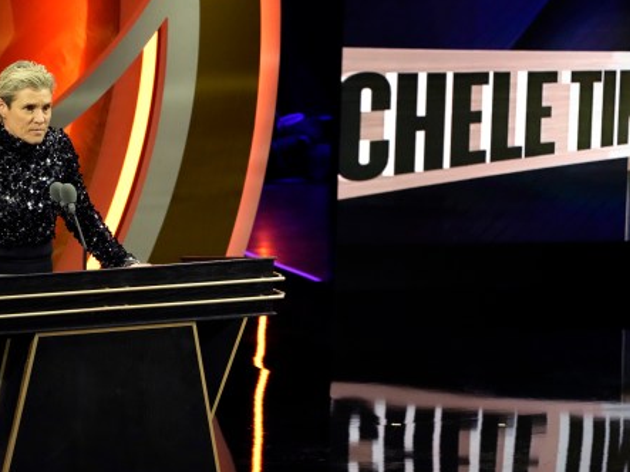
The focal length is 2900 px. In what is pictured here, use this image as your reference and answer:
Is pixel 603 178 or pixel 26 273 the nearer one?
pixel 26 273

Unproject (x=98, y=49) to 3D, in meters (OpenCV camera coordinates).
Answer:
(-0.96, -0.83, 12.90)

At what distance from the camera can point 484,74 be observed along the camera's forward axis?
1788 centimetres

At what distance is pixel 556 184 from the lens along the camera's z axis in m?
18.5

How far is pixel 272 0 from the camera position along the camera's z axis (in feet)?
43.3

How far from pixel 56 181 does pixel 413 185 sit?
10.5m

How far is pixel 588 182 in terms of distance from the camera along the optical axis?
18.6 meters

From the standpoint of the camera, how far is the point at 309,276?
19.0 meters

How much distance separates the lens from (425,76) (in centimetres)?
1758

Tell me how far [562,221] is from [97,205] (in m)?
6.41

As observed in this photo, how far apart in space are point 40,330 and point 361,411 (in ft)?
19.0

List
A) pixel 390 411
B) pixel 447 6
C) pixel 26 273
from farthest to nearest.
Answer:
pixel 447 6, pixel 390 411, pixel 26 273

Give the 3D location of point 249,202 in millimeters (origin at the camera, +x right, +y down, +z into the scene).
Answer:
(-300, -153, 13288)

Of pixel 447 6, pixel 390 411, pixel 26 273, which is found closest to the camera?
pixel 26 273

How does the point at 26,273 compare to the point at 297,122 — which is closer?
the point at 26,273

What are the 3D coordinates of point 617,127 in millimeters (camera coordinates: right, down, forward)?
(1947, -699, 18673)

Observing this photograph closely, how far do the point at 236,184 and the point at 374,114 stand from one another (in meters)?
4.27

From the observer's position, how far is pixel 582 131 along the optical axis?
60.6 ft

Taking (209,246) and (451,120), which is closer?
(209,246)

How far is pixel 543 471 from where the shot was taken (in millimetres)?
10475

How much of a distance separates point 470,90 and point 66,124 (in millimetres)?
5920

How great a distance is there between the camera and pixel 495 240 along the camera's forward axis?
18360 mm

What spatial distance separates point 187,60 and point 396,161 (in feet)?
16.3
